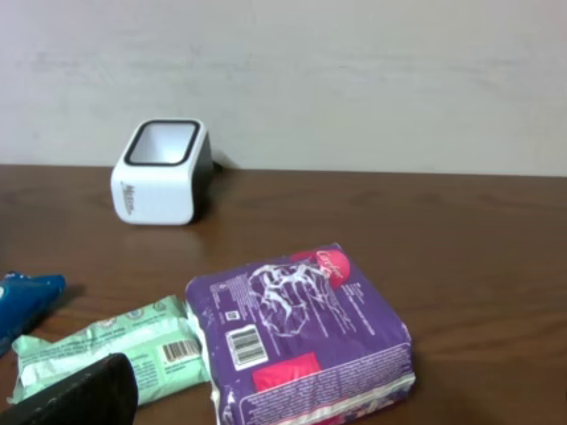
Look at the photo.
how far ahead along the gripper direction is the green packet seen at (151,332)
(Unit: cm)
16
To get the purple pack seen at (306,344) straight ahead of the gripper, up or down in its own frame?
down
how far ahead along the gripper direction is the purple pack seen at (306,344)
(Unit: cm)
12
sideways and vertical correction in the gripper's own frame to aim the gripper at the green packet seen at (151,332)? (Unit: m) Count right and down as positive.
[-0.13, 0.11]
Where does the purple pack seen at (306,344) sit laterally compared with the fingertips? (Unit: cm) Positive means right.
-2
